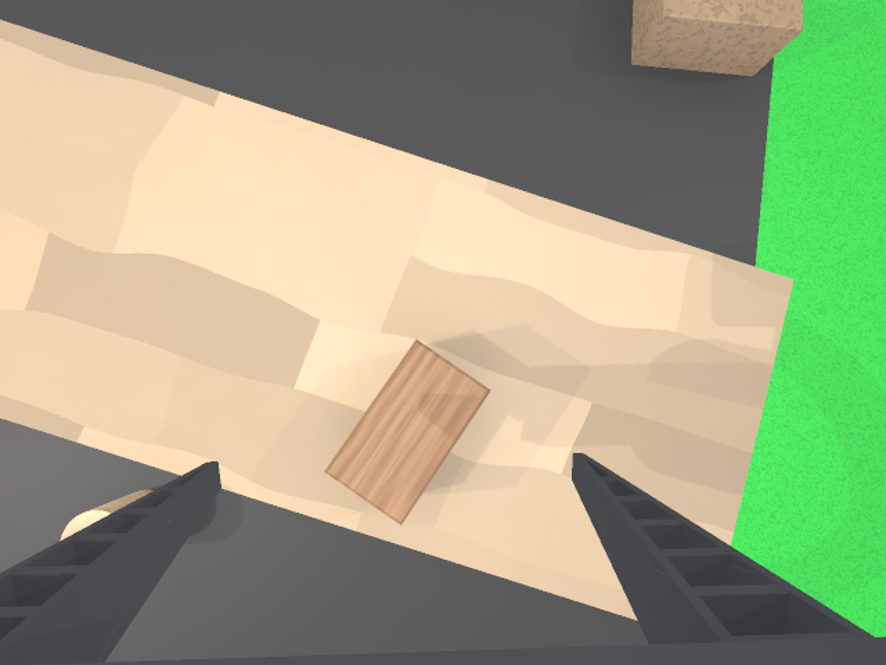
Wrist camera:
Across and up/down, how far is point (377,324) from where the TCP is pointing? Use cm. left 2.2, up 0.9
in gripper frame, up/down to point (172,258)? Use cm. up 4.6
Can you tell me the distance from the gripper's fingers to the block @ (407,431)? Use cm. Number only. 8.7
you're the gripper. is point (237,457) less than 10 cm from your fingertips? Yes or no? no
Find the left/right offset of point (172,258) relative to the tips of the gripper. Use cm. left 13.8
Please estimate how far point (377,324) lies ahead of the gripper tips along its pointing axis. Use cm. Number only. 14.9
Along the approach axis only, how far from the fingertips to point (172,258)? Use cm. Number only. 15.9
